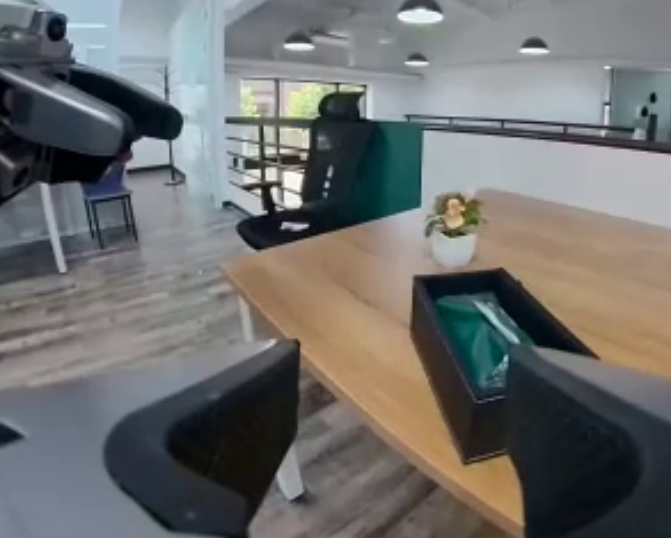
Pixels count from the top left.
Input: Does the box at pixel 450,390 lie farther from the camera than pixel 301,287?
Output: no
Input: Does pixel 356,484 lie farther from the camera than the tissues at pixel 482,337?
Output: yes
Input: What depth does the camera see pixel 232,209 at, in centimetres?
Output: 378.1 centimetres
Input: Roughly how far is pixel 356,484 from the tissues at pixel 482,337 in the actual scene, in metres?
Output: 0.950 metres
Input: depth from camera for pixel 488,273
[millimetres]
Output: 436 millimetres
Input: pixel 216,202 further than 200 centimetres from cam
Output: yes
